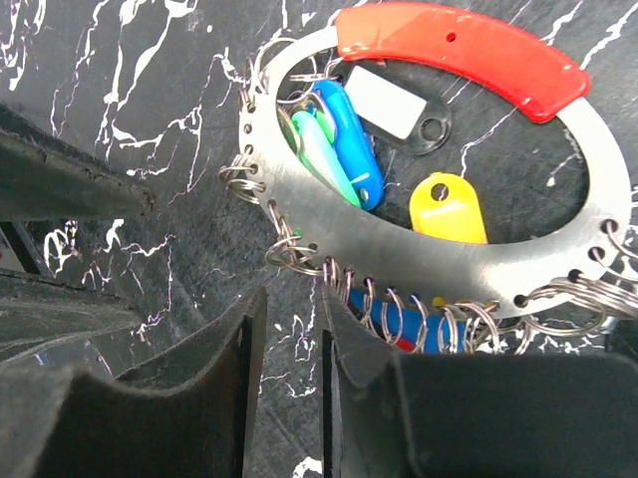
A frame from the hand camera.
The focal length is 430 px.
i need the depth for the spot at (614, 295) approx. 12 centimeters
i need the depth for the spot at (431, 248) approx. 14 centimeters
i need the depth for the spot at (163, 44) approx. 21 centimeters
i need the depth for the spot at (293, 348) approx. 19 centimeters
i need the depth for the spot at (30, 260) approx. 31 centimeters
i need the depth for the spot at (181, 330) approx. 23 centimeters
